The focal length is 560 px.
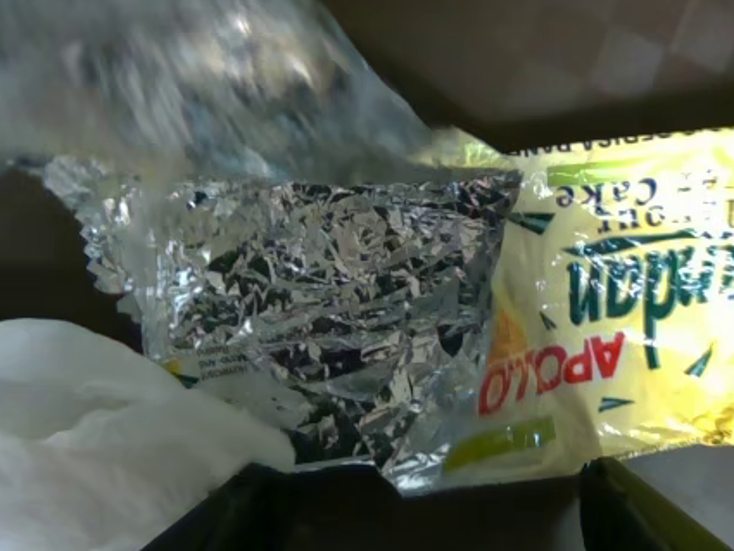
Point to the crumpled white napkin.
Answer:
(19,411)

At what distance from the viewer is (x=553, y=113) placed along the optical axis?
0.10 m

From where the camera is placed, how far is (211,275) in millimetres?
91

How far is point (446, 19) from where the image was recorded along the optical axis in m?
0.10

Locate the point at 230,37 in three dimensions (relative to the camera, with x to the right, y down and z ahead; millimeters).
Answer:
(-23, -41, 101)

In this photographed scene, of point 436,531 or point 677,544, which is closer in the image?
point 677,544

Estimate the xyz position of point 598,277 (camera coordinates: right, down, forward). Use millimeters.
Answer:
(37, 0, 86)

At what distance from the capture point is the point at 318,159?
3.84 inches

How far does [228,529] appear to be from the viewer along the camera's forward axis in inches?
2.85

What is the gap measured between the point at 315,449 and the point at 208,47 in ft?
0.23

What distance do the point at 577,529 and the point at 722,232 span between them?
0.190ft

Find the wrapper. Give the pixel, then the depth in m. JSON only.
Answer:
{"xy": [570, 306], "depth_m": 0.087}

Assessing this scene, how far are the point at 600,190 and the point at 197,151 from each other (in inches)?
2.62

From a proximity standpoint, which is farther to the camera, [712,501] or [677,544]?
[712,501]

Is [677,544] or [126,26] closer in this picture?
[677,544]

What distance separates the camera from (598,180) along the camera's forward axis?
0.09 meters

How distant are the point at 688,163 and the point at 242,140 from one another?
73 mm

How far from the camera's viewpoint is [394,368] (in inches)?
3.54

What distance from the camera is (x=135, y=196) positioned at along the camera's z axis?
9.5 centimetres
